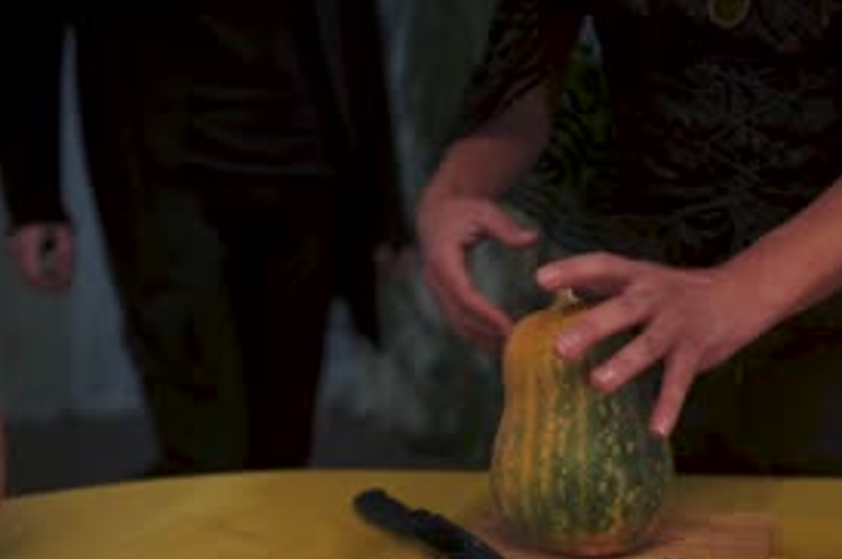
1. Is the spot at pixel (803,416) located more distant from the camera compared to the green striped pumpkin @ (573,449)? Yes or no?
Yes
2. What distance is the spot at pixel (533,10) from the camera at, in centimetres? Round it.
The depth is 205 centimetres.
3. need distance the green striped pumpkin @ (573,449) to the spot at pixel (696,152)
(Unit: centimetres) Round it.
I get 54 centimetres.
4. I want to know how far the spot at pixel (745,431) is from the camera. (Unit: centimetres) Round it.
That's 214 centimetres.
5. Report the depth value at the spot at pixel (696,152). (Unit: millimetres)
Depth: 2033 millimetres.
